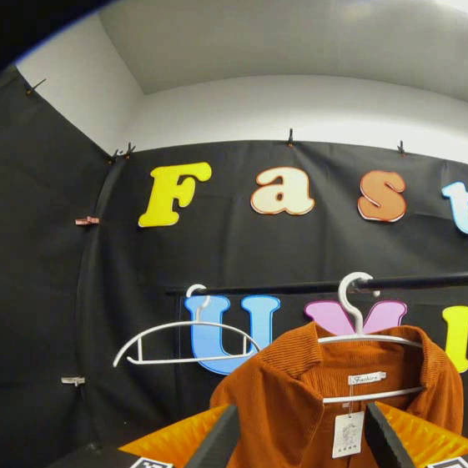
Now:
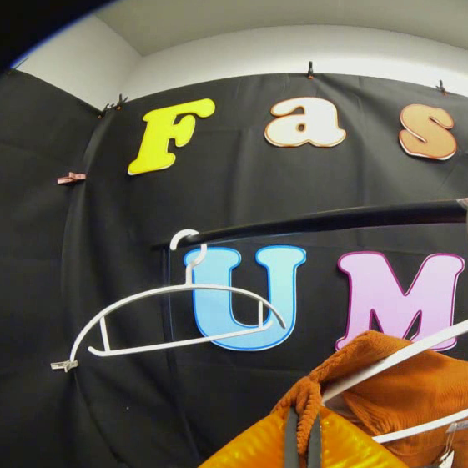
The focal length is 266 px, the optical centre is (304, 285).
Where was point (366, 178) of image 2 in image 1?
[328, 242]
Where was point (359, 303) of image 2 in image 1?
hidden
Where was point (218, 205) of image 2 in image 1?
[213, 262]
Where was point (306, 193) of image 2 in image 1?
[281, 253]
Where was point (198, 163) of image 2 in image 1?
[197, 223]
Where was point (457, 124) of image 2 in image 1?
[409, 186]
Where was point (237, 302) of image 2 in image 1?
[225, 337]
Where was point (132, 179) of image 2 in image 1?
[141, 231]
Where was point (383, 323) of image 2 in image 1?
hidden
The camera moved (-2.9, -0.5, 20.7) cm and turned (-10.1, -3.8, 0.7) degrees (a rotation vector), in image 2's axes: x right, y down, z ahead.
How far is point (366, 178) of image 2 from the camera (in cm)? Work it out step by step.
Same point in image 1: (328, 242)
Lens distortion: too large to triangulate
Estimated depth ≈ 65.7 cm
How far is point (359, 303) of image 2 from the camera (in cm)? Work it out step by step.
Same point in image 1: hidden, so can't triangulate
Estimated depth ≈ 65.3 cm
